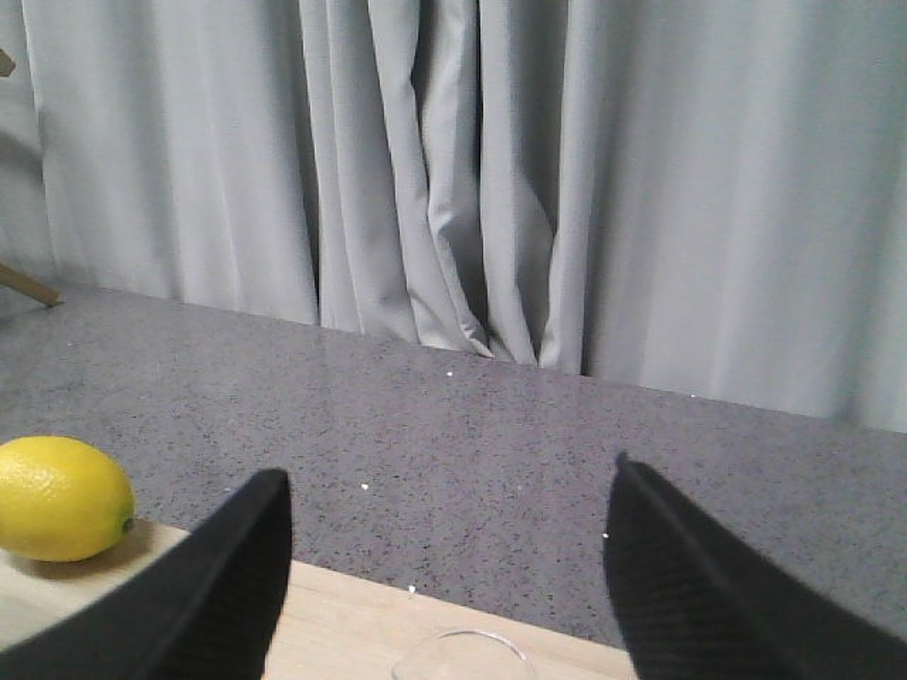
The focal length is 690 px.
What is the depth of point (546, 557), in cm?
41.5
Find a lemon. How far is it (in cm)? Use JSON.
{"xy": [67, 503], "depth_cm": 35.6}
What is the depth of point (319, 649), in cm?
33.1
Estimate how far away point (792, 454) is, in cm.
51.9
